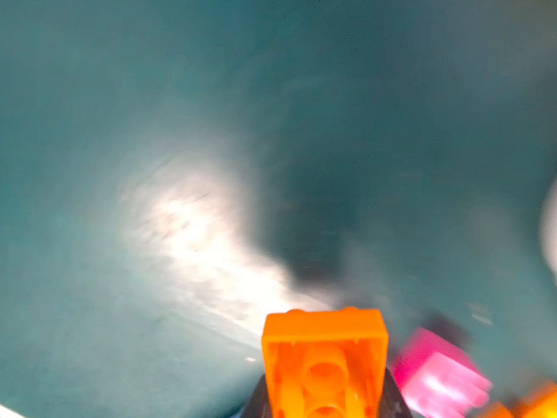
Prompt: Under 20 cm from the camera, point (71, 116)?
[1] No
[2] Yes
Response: 2

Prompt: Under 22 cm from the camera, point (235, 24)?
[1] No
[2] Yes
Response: 2

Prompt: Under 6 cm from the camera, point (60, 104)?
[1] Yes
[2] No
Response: 2

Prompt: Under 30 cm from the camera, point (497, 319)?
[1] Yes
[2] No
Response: 1

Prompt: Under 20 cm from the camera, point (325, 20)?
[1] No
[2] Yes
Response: 2

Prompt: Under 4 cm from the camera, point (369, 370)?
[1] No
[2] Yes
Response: 1

